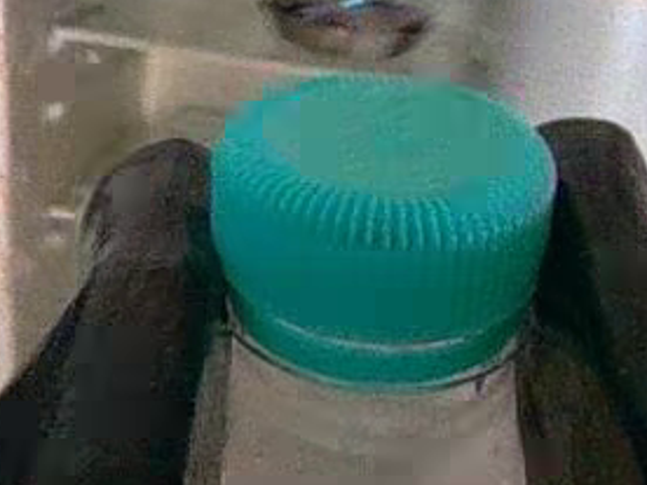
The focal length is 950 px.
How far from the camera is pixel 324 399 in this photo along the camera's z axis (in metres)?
0.083

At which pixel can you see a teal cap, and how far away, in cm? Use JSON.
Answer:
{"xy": [380, 223], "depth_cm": 7.1}

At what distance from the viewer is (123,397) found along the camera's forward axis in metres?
0.063

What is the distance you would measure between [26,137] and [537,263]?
707 mm

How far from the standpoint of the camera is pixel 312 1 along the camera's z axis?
834mm

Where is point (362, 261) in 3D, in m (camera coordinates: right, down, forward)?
(0.003, 0.001, 0.072)

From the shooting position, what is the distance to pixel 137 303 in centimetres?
7.1

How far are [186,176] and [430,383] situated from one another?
2.8cm

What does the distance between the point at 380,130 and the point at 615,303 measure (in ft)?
0.085

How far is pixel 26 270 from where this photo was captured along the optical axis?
0.779 meters

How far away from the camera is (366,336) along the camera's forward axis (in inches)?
2.97

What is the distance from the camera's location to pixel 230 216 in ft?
0.255

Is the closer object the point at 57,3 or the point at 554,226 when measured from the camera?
the point at 554,226

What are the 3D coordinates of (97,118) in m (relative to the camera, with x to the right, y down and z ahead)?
(-0.205, -0.113, 0.850)

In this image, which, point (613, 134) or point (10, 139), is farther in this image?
point (10, 139)

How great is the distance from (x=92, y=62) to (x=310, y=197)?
78.2cm

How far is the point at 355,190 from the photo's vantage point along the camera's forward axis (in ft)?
0.242
